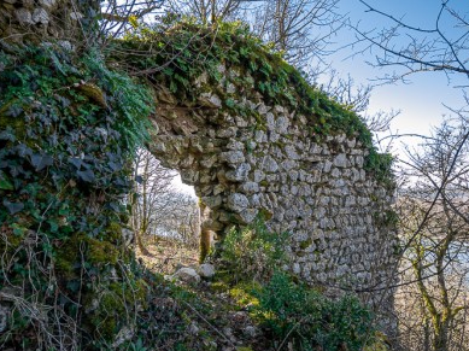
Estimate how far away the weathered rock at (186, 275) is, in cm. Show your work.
Opposite edges: (174, 272), (200, 280)
Actual span ~ 30.1 cm
Apparent span = sqrt((200 - 174)**2 + (280 - 272)**2) = 27 px
Focal length ~ 340 px
Depth = focal length * actual span / apparent span = 340 * 30.1 / 27 = 379.0 cm
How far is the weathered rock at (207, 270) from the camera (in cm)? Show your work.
Opposite edges: (197, 271), (215, 271)
Actual span ~ 20.6 cm
Apparent span = 215 - 197 = 18 px
Depth = focal length * actual span / apparent span = 340 * 20.6 / 18 = 389.1 cm
